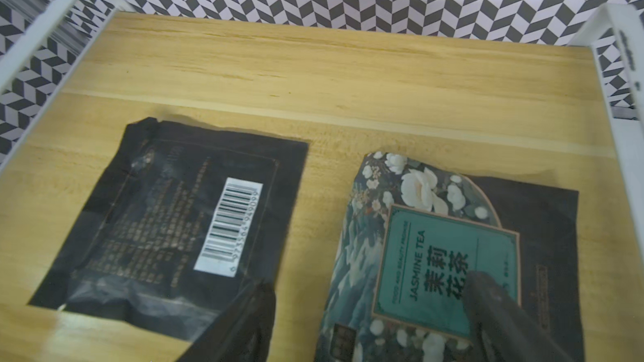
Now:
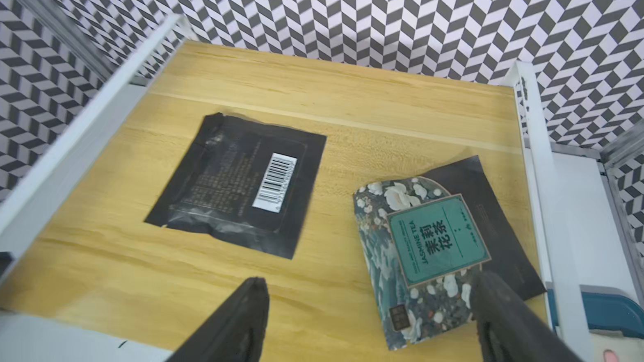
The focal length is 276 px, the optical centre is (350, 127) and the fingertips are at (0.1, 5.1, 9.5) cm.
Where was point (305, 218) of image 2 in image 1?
[276, 283]
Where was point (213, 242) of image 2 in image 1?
[135, 332]
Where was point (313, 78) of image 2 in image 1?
[288, 55]
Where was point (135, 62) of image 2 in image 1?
[19, 55]
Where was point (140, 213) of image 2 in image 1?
[35, 282]
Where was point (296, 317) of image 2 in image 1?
out of view
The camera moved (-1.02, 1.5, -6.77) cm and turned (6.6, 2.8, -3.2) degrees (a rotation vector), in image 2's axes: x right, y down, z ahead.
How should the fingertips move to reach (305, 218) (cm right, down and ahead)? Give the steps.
Match in image 1: (276, 283)
Lens distortion: small
With the camera's turn undone = (276, 283) rotated by (-6.6, -2.8, 3.2) degrees = (245, 326)
Parallax in y = 326 - 218 = 108 px
Pixels from centre = 326 - 127 = 199 px
Depth = (focal length × move down - pixels from centre × move ahead) / parallax = (276 × 1.5 - 199 × (-6.77)) / 108 = (414 - (-1347.23)) / 108 = 1761.23 / 108 = 16.3 cm
Right of the camera ≈ -2.7 cm
Down from the camera ≈ 5.0 cm
Offset = (right, down, depth) - fingertips = (-2.7, 5.0, 16.3) - (0.1, 5.1, 9.5) = (-2.8, -0.1, 6.8) cm
Is that point where the fingertips would close? no
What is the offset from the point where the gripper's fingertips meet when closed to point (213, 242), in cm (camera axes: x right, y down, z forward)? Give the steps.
Match in image 1: (135, 332)
Lens distortion: small
With the camera's turn undone = (135, 332) rotated by (-6.6, -2.8, 3.2) degrees = (75, 382)
Parallax in y = 382 - 242 = 140 px
Pixels from centre = 382 - 127 = 255 px
Depth = (focal length × move down - pixels from centre × move ahead) / parallax = (276 × 1.5 - 255 × (-6.77)) / 140 = (414 - (-1726.35)) / 140 = 2140.35 / 140 = 15.3 cm
Right of the camera ≈ -7.7 cm
Down from the camera ≈ 6.0 cm
Offset = (right, down, depth) - fingertips = (-7.7, 6.0, 15.3) - (0.1, 5.1, 9.5) = (-7.8, 0.9, 5.8) cm
Is that point where the fingertips would close? no
